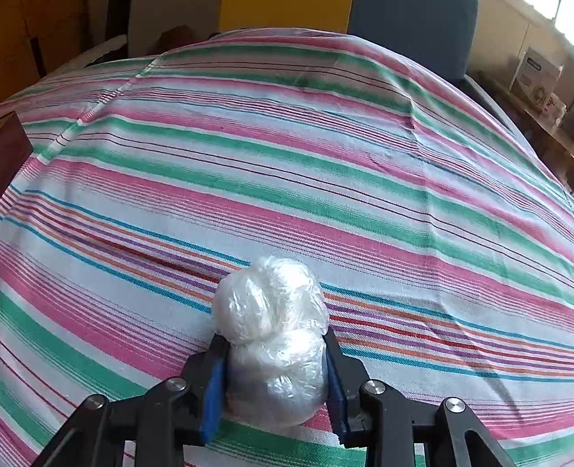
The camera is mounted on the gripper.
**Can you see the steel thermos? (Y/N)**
N

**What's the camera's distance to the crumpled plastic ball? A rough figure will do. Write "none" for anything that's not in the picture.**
9 centimetres

